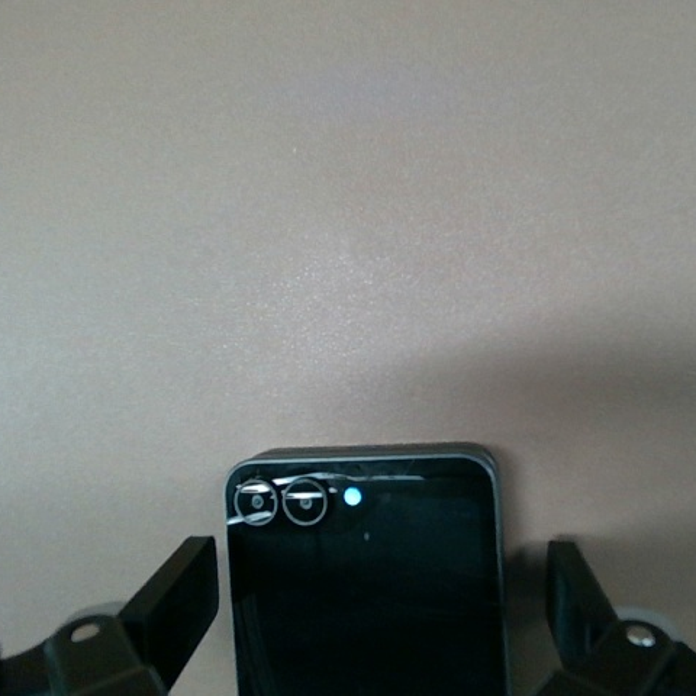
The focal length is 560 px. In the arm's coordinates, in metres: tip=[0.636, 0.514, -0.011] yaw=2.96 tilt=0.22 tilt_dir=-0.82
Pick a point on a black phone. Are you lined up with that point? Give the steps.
Black phone: at (367, 576)
Spot straight below the gripper: (387, 554)
Error right in the picture ≈ 0.001 m
Error up in the picture ≈ 0.002 m
Picture right, in the arm's axes = (cos(yaw), sin(yaw)) = (cos(2.96), sin(2.96)) = (-0.984, 0.181)
Picture up, in the arm's axes = (-sin(yaw), cos(yaw)) = (-0.181, -0.984)
Move = error right × picture right + error up × picture up = 0.001 × (-0.984, 0.181) + 0.002 × (-0.181, -0.984) = (-0.001, -0.002) m
New position = tip + move = (0.636, 0.514) + (-0.001, -0.002) = (0.635, 0.512) m
Length of the move = √((-0.001)² + (-0.002)²) = 0.002 m
Lined up (within 0.02 m)? 0.002 < 0.02, so yes
